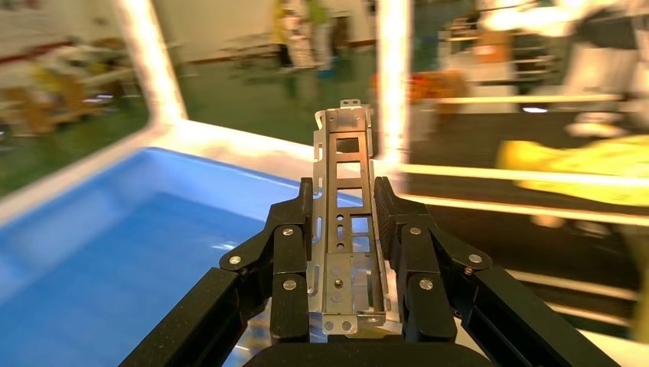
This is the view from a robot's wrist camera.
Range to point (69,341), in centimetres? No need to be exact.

33 centimetres.

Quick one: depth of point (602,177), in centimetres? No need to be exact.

96 centimetres.

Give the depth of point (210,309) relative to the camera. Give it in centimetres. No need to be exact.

9 centimetres.

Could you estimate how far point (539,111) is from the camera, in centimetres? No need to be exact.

157 centimetres.

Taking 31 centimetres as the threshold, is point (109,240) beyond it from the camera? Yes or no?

Yes.

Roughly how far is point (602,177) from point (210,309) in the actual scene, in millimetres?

1206 millimetres.

